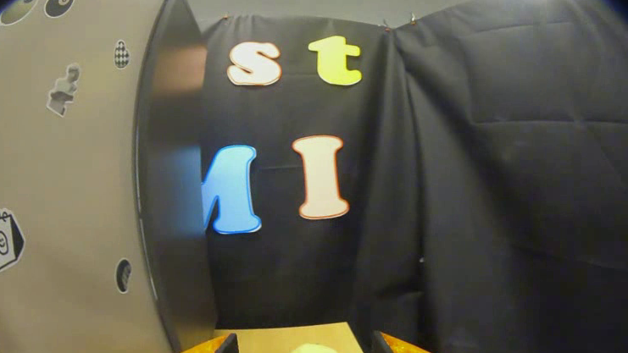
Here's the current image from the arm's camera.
Prompt: Pixel column 381, row 45 — depth (mm)?
Response: about 1010 millimetres

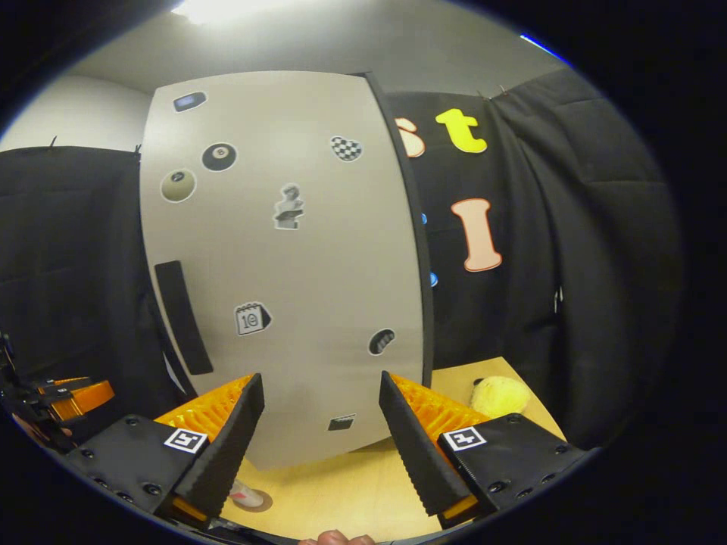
Prompt: Pixel column 120, row 326 — depth (mm)?
Response: about 499 millimetres

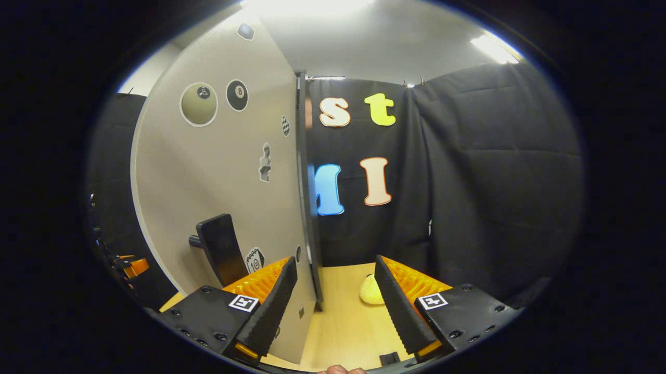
Prompt: Pixel column 445, row 169 — depth (mm)?
Response: about 756 millimetres

